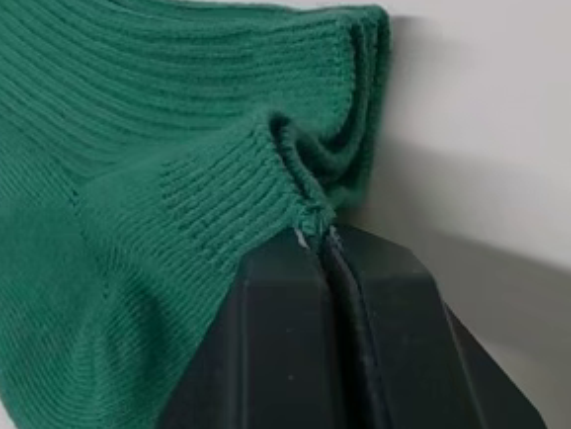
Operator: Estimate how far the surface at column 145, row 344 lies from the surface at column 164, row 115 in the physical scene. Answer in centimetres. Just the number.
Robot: 4.5
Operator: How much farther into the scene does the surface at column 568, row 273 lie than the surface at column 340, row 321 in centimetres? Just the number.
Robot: 2.5
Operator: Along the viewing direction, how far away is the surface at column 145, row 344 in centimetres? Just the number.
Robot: 12.6
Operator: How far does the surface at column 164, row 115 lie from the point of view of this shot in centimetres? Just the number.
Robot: 14.6
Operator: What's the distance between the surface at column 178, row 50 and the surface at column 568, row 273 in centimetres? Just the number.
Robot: 8.2
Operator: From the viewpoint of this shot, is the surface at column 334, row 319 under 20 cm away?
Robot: yes
